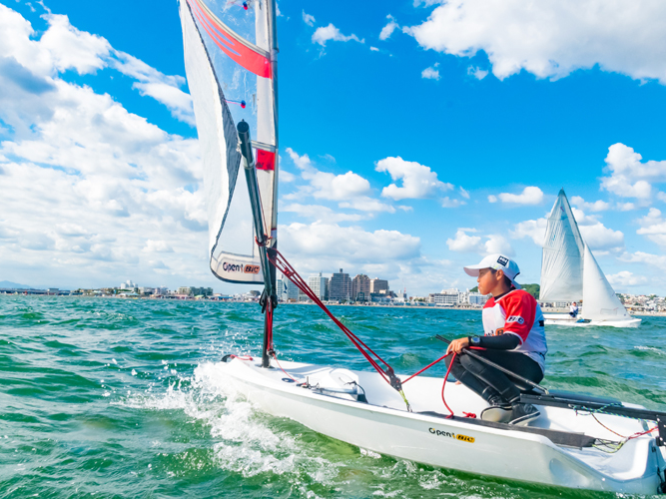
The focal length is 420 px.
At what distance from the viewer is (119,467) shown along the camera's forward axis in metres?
3.27

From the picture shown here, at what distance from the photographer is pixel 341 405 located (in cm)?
349

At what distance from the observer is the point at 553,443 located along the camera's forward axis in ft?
9.01

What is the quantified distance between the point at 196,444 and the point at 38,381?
3.25 meters

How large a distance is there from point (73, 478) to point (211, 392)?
2471 millimetres

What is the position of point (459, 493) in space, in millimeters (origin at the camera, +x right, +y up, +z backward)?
(882, -1697, -2894)

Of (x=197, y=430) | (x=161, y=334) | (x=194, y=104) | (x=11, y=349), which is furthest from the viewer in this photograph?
(x=161, y=334)

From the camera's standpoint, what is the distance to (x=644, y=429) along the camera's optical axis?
357cm

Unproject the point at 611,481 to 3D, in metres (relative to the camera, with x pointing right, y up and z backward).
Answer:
(1.77, -1.47, -2.61)

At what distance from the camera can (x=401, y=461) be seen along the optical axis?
11.1 ft

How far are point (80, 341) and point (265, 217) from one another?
285 inches

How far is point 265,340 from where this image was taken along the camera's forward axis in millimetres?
5233

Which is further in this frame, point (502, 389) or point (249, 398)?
point (249, 398)

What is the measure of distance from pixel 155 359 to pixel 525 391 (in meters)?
6.69

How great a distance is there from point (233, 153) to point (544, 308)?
71.2 meters

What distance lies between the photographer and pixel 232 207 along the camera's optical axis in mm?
4622

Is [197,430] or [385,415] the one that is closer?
[385,415]

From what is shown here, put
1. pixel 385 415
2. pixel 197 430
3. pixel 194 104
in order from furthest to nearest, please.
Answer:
pixel 194 104 → pixel 197 430 → pixel 385 415

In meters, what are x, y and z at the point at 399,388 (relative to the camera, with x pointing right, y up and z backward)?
(0.68, -1.42, -4.25)

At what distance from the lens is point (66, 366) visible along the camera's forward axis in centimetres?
667

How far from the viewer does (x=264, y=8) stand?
490 cm

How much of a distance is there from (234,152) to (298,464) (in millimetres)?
2962

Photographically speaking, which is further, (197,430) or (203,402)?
(203,402)
